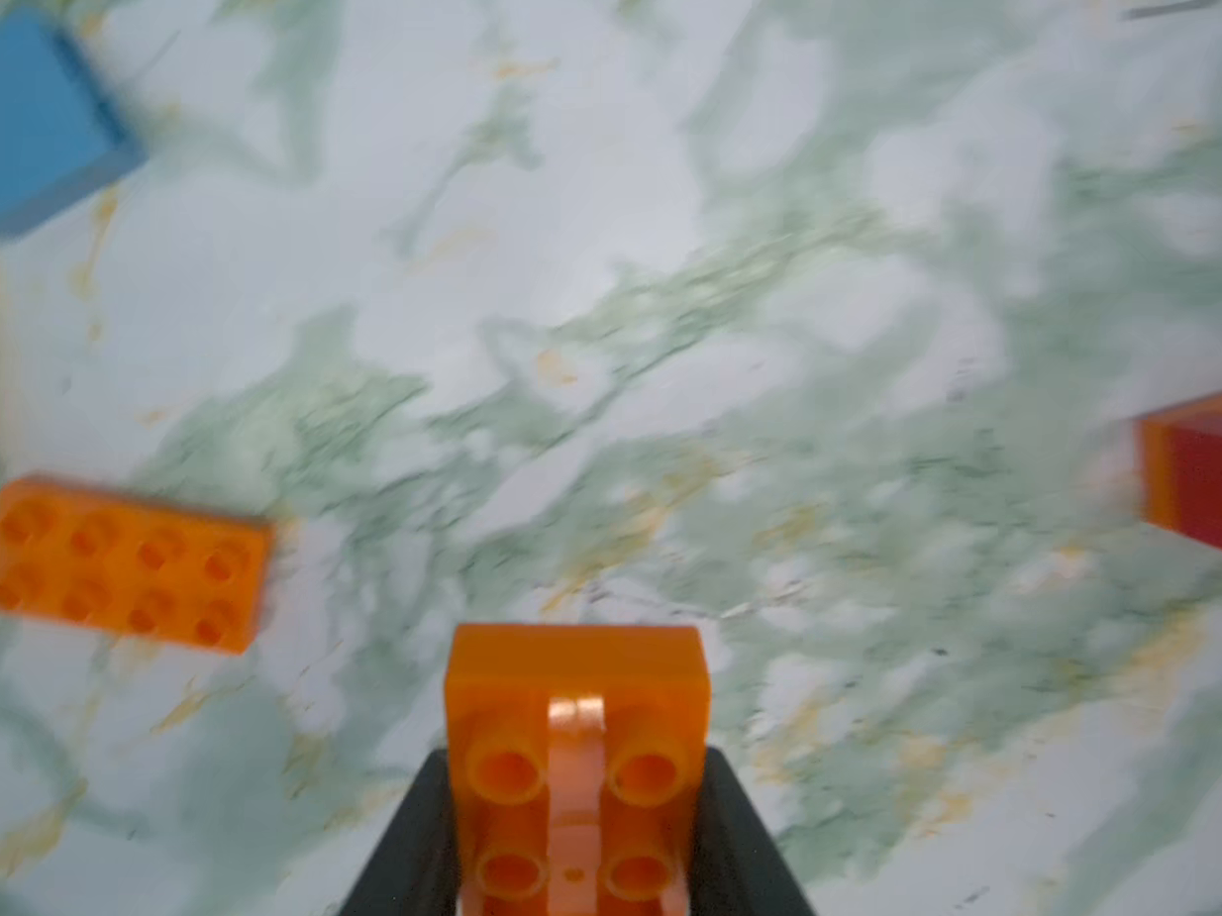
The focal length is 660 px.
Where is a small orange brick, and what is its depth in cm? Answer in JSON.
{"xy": [117, 564], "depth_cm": 16.8}
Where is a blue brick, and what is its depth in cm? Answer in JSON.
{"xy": [5, 124], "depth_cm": 14.7}
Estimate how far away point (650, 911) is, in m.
0.088
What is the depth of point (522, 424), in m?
0.183
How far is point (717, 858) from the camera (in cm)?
7.5
